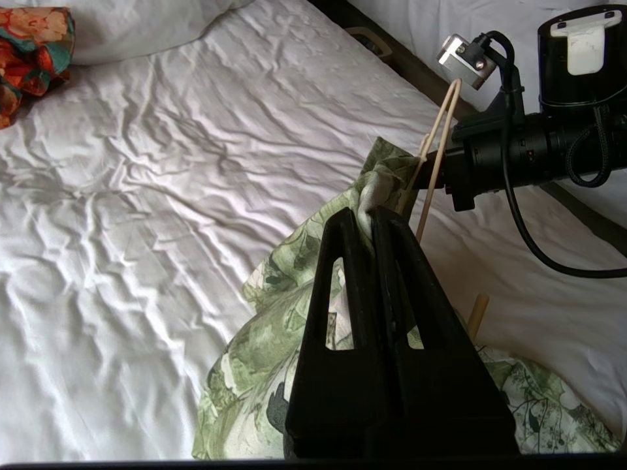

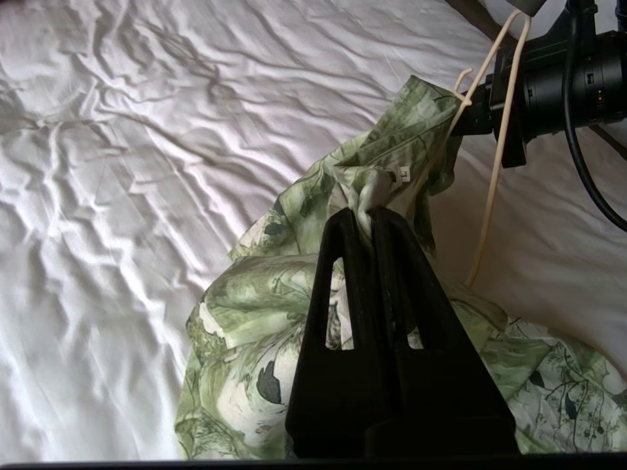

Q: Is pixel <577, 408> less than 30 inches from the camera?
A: Yes.
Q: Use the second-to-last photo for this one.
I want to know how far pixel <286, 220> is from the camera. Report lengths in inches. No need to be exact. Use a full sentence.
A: Pixel <286, 220> is at a depth of 25 inches.
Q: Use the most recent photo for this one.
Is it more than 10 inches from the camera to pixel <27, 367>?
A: Yes.
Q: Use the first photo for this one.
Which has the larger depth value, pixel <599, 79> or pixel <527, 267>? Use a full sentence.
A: Of pixel <599, 79> and pixel <527, 267>, the one with the larger depth is pixel <527, 267>.
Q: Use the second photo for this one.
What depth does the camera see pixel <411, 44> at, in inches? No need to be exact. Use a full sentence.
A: The distance between the camera and pixel <411, 44> comes out to 26 inches.
